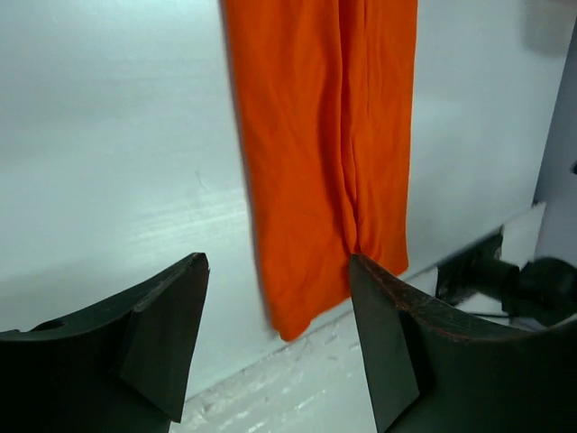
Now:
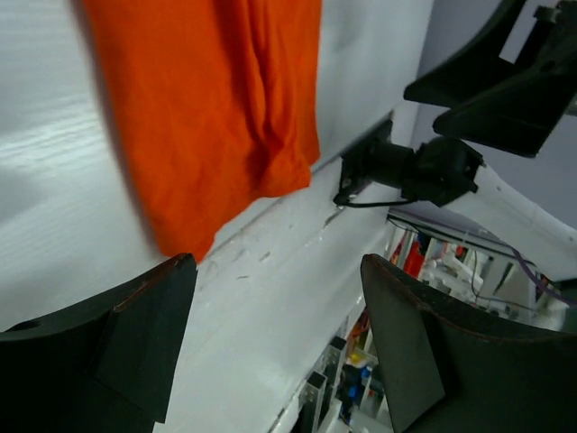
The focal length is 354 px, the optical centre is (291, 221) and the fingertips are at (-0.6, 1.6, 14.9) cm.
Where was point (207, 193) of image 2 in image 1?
[309, 291]
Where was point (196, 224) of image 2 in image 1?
[298, 311]
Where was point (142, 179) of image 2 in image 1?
[268, 278]
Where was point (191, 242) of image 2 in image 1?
[293, 322]
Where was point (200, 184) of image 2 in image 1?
[304, 284]
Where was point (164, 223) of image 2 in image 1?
[277, 309]
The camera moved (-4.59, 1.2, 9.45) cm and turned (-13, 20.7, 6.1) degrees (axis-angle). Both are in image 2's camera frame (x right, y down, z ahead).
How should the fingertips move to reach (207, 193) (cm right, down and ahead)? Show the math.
Match in image 1: (309, 291)
Lens distortion: small
Without the rotation = (309, 291) rotated by (13, -20.7, -6.1) degrees = (181, 215)
Shift in x = 181 − 207 = -26 px
Pixels from centre = 181 − 291 = -110 px
Depth = (focal length × move right − pixels from centre × move ahead) / shift = (354 × (-4.59) − (-110) × 9.45) / (-26) = (-1624.86 − (-1039.5)) / (-26) = -585.36 / (-26) = 22.5 cm
Right of the camera = (x − centre x) × depth / focal length = (207 − 291) × 22.5 / 354 = -5.3 cm
Down from the camera = (y − centre y) × depth / focal length = (193 − 221) × 22.5 / 354 = -1.8 cm
From the fingertips = (right, down, depth) − fingertips = (-5.3, -1.8, 22.5) − (-0.6, 1.6, 14.9) = (-4.7, -3.4, 7.6) cm
Is that point where the fingertips would close? no
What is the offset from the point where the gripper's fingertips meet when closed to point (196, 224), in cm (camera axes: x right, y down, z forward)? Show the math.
Match in image 1: (298, 311)
Lens distortion: small, but there's too little parallax to triangulate reliably
Depth ≈ 21.8 cm
Right of the camera = (x − centre x) × depth / focal length = (196 − 291) × 21.8 / 354 = -5.9 cm
Down from the camera = (y − centre y) × depth / focal length = (224 − 221) × 21.8 / 354 = 0.2 cm
From the fingertips = (right, down, depth) − fingertips = (-5.9, 0.2, 21.8) − (-0.6, 1.6, 14.9) = (-5.3, -1.4, 6.9) cm
Is that point where the fingertips would close? no
